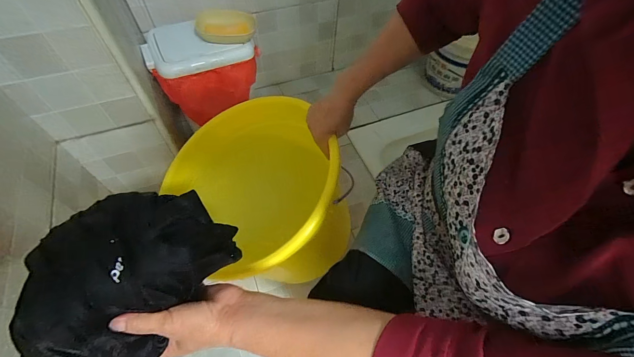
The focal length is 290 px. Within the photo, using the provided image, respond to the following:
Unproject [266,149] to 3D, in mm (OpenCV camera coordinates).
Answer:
(-123, -70, 710)

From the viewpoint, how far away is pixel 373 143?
1.141 metres

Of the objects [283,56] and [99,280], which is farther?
[283,56]

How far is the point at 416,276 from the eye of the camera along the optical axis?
13.63 inches

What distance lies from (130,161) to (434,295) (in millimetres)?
765

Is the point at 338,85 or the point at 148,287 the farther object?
the point at 338,85

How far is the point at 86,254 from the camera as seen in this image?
11.48 inches

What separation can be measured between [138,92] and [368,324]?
0.642m

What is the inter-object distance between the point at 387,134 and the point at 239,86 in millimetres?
594

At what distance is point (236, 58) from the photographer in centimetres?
77.5

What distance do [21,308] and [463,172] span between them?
42.8cm

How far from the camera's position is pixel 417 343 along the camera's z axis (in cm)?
23.5

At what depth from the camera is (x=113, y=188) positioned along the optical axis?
0.779 meters

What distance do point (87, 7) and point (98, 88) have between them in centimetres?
15.7

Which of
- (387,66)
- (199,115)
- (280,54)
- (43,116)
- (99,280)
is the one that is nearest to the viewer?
(99,280)

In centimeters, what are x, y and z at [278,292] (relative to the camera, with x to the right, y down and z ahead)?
(-10.1, 29.8, 76.9)

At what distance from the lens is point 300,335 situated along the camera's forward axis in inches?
10.55

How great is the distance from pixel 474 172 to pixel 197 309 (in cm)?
29.1

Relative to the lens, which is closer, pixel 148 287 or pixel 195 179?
pixel 148 287

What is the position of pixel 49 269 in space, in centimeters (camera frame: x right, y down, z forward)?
(-26.7, 9.1, 29.4)

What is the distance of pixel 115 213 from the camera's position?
32.0cm

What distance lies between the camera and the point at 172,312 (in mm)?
300

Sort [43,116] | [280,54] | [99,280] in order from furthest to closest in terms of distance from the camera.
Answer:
[280,54]
[43,116]
[99,280]
